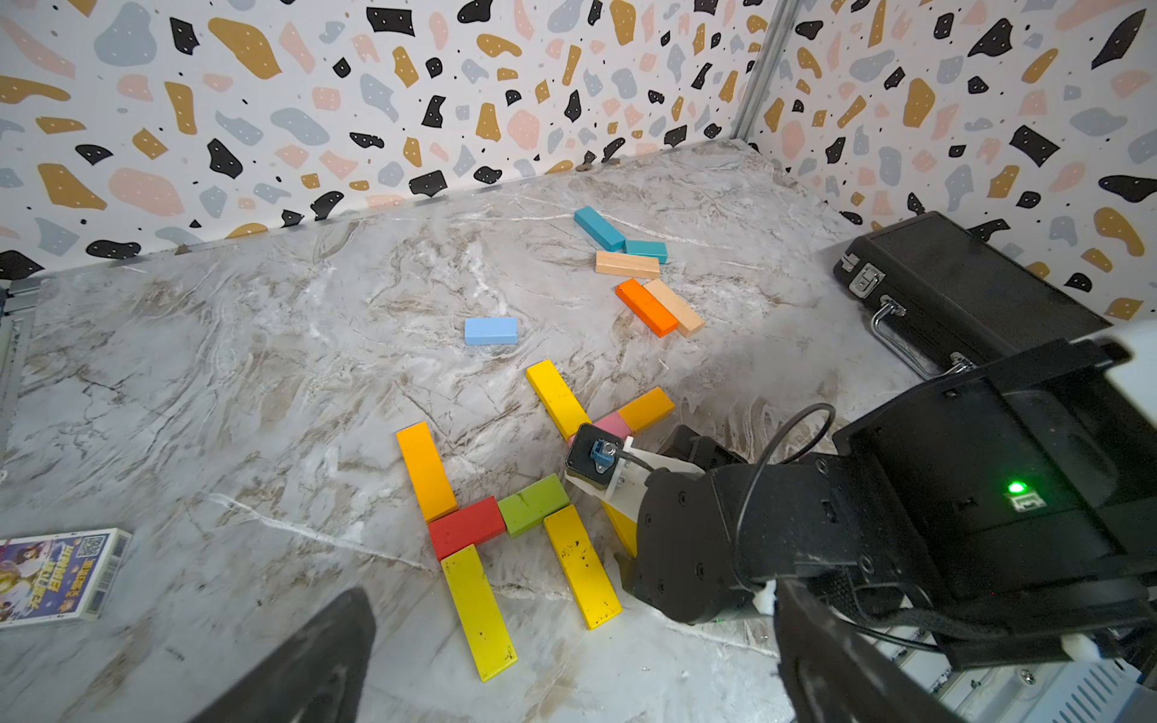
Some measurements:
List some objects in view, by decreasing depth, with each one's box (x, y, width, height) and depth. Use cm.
- blue block: [574, 206, 52, 46]; 57.8 cm
- blue block: [625, 240, 43, 24]; 57.5 cm
- beige wooden block: [595, 251, 65, 29]; 55.3 cm
- beige wooden block: [644, 279, 60, 58]; 50.6 cm
- orange block: [615, 279, 63, 58]; 50.4 cm
- black briefcase: [834, 211, 276, 167]; 49.7 cm
- blue block: [465, 318, 53, 28]; 46.7 cm
- yellow block: [618, 387, 57, 47]; 42.7 cm
- yellow block: [526, 360, 65, 79]; 42.0 cm
- yellow block: [396, 422, 62, 102]; 35.8 cm
- red block: [429, 496, 77, 65]; 35.0 cm
- yellow block: [544, 505, 78, 125]; 32.5 cm
- yellow block: [441, 545, 77, 137]; 30.1 cm

